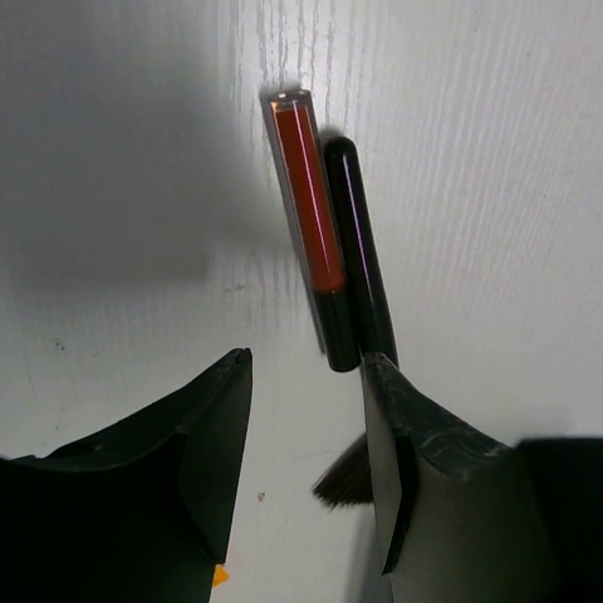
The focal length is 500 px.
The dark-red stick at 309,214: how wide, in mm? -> 11
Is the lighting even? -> No, there are shadows, especially on the left.
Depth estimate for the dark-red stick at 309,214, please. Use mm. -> 161
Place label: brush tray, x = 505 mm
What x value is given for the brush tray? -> 505 mm
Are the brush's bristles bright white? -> No, they're dark.
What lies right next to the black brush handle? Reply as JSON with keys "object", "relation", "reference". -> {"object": "red tube with black cap", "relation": "next to", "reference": "black brush handle"}
